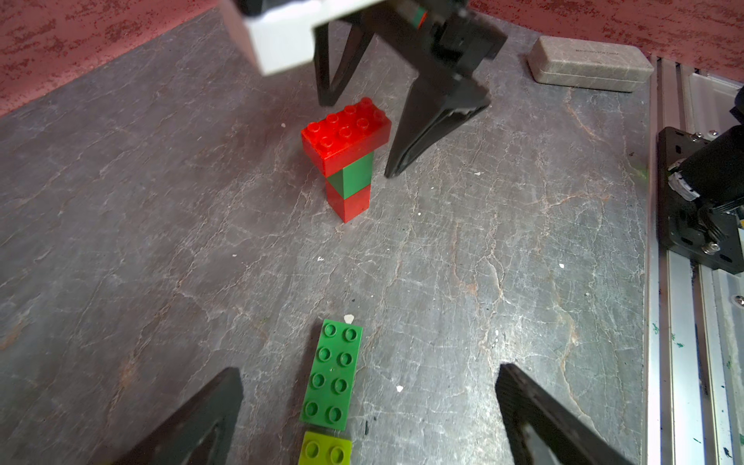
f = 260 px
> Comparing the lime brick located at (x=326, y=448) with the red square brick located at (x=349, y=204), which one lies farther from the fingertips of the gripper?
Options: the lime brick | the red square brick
the red square brick
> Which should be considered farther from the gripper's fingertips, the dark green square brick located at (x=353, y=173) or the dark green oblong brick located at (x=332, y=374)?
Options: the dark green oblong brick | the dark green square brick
the dark green square brick
